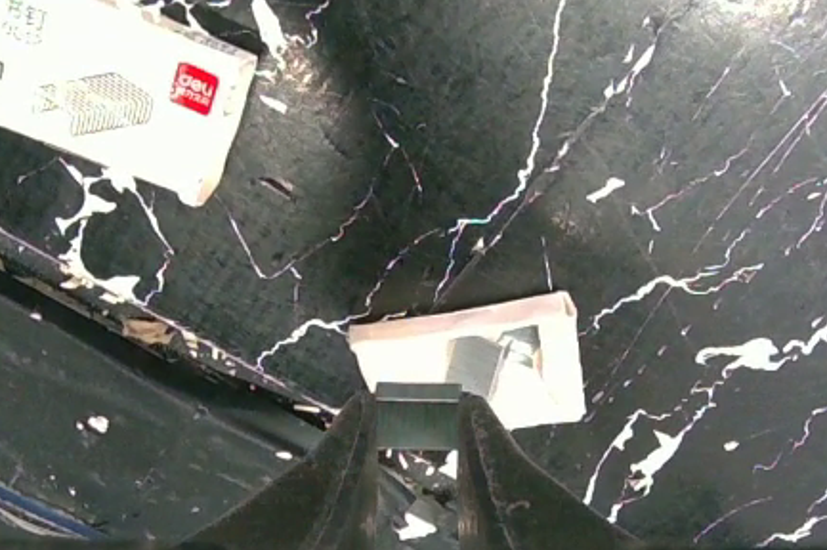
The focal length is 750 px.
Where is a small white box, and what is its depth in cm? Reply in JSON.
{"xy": [50, 60], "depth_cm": 14.2}
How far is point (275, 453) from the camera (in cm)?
21.7
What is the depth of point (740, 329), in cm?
19.2
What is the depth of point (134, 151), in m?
0.150
